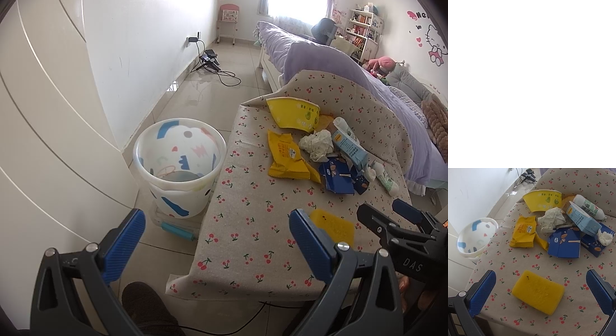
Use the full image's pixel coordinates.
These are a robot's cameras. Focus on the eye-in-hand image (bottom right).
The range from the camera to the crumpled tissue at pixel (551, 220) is 10 in.
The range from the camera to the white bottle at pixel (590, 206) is 11 in.
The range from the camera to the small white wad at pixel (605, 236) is 9 in.
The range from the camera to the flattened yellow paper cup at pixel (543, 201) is 12 in.
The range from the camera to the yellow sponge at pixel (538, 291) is 7 in.
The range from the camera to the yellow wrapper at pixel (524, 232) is 11 in.
